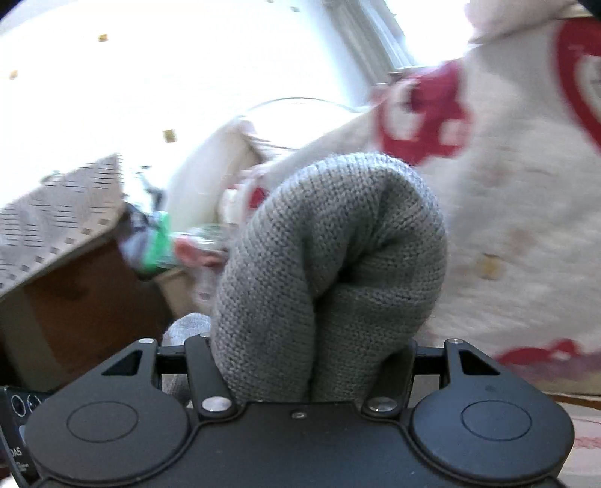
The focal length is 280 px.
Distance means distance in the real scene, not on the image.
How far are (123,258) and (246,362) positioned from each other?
754mm

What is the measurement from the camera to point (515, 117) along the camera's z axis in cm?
25.5

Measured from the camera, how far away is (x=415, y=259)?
6.9cm

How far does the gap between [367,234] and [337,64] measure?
2.47 metres

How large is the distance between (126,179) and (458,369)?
0.75 m

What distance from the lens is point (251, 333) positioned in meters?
0.07

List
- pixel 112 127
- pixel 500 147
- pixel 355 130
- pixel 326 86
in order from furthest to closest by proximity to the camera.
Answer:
pixel 326 86 → pixel 112 127 → pixel 355 130 → pixel 500 147

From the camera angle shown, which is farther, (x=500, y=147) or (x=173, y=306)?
(x=173, y=306)

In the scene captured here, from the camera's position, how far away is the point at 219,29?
1405 mm

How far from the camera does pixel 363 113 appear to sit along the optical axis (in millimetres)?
491

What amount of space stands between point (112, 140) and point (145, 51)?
67.8 centimetres

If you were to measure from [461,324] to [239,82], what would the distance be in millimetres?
1751

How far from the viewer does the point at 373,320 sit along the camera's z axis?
0.07 m

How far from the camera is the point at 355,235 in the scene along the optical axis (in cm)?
6.9

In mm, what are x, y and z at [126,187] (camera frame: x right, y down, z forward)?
(-421, -184, 574)

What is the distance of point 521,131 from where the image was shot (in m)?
0.25

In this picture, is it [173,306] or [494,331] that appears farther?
[173,306]

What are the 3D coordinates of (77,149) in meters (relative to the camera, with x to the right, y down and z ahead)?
(-1.169, -0.602, 1.047)

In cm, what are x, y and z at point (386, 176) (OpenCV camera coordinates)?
(2.2, -2.2, 6.6)

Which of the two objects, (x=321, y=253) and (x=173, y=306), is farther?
(x=173, y=306)

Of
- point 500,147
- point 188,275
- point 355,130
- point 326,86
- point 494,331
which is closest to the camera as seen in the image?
point 500,147

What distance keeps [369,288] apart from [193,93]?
1730mm

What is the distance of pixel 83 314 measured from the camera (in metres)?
0.58
